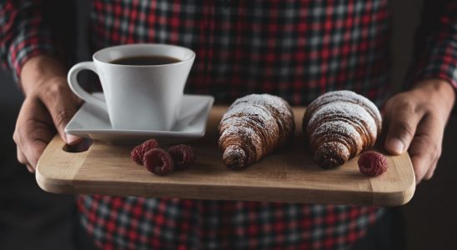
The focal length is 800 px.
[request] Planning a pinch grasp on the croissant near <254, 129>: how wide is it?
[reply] Roughly 7.2 centimetres
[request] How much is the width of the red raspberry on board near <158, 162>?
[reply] Roughly 2.5 centimetres
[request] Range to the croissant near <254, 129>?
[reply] Roughly 67.9 centimetres
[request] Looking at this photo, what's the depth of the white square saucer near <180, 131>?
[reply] Roughly 72.4 centimetres
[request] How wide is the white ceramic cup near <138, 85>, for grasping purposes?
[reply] Roughly 10.2 centimetres
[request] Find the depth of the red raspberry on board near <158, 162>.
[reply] Roughly 65.8 centimetres
